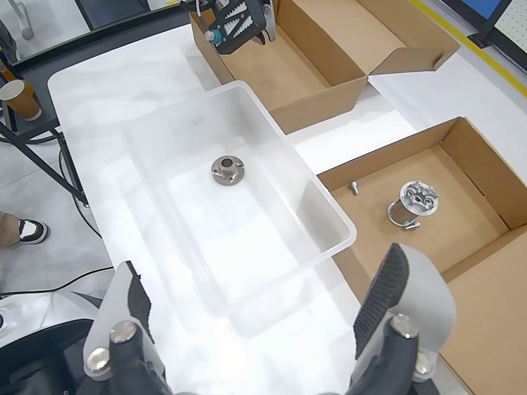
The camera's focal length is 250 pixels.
The flange is roughly 0.054 meters across.
Looking through the camera, the small bolt is about 0.420 meters away.
Checking the paper cup against the flange, the one with less depth is the flange.
